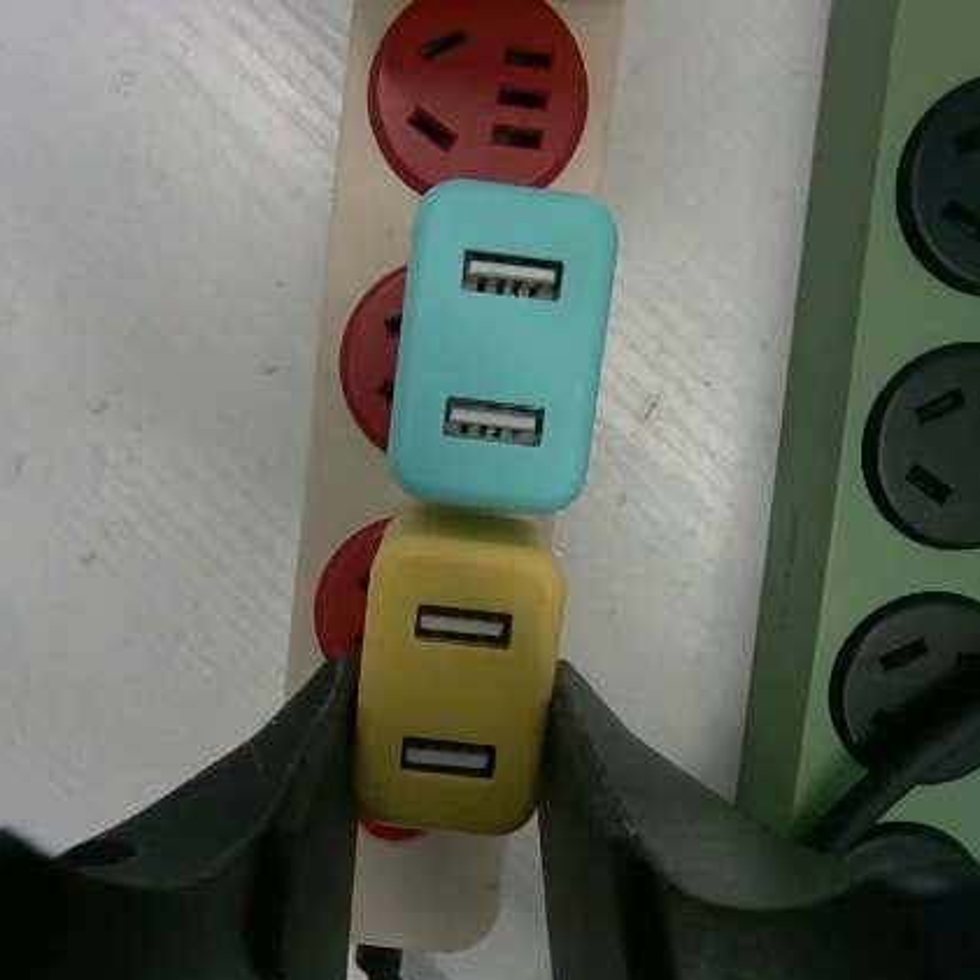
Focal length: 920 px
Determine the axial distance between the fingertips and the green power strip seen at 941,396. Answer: 4.6 cm
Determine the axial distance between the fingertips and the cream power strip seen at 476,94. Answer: 7.6 cm
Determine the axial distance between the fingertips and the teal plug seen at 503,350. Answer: 1.3 cm
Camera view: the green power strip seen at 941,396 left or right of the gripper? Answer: right
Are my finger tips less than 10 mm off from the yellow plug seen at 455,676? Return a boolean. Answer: false
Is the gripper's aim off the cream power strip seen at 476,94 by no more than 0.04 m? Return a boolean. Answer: false
